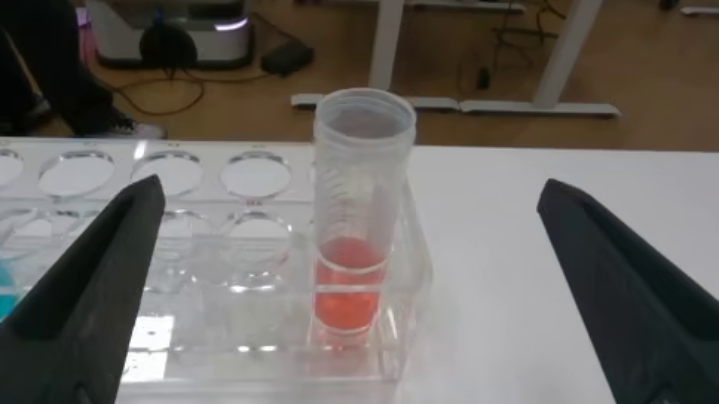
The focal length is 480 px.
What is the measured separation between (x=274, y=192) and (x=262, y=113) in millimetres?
1472

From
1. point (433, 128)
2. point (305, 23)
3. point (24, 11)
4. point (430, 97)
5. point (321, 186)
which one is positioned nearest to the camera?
point (321, 186)

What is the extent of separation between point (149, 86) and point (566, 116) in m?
1.504

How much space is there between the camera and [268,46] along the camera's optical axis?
1.966m

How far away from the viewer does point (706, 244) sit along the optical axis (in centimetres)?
29.9

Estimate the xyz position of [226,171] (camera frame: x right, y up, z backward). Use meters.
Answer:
(-0.057, 0.013, -0.200)

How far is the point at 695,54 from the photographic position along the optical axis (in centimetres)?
232.6

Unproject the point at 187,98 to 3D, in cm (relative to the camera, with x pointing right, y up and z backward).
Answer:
(-59.9, 36.0, -162.8)

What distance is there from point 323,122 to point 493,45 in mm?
2240

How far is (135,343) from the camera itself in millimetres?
203

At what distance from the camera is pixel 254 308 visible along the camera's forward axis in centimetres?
21.5

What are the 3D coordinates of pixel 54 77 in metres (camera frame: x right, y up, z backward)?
(-0.785, 0.320, -1.164)

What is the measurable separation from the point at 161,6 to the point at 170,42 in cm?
12.0

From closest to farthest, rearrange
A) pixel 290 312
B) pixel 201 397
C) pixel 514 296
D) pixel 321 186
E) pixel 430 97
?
1. pixel 321 186
2. pixel 201 397
3. pixel 290 312
4. pixel 514 296
5. pixel 430 97

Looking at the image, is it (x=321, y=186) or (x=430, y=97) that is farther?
(x=430, y=97)

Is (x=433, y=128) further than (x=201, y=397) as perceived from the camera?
Yes

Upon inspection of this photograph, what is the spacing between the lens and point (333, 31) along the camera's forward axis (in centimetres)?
212.9

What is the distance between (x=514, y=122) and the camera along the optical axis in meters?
1.732

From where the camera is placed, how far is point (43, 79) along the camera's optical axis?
3.830 ft

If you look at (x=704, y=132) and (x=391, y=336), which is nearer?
(x=391, y=336)

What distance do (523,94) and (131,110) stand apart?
56.30 inches

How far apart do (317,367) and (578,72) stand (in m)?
2.177

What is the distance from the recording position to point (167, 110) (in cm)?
156.2
